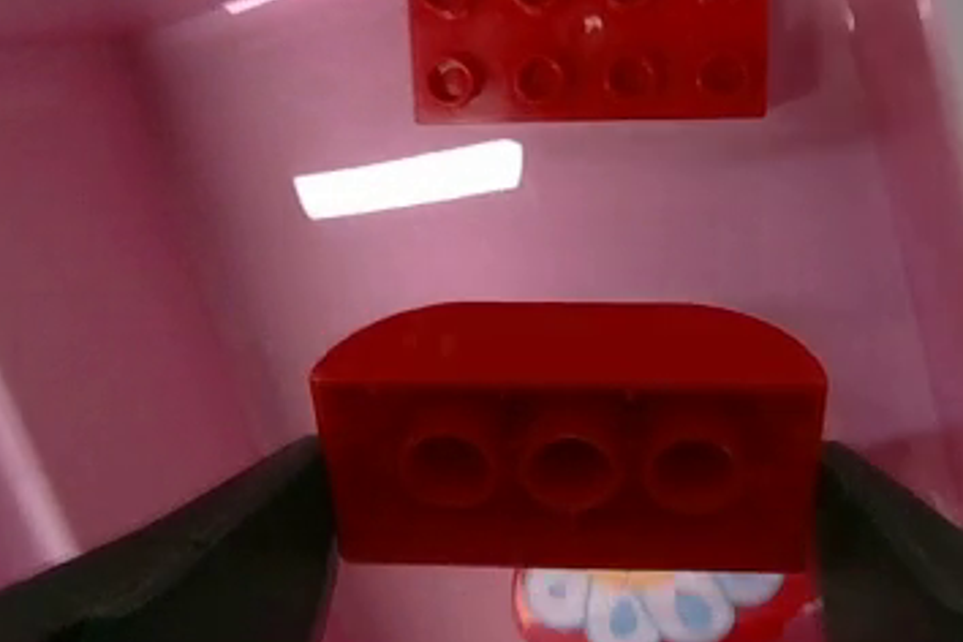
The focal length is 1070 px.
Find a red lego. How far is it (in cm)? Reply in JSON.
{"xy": [632, 23], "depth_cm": 18.7}
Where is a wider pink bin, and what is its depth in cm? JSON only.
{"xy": [34, 286], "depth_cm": 17.3}
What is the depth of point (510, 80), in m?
0.191
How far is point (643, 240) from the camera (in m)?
0.217
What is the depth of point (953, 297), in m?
0.175
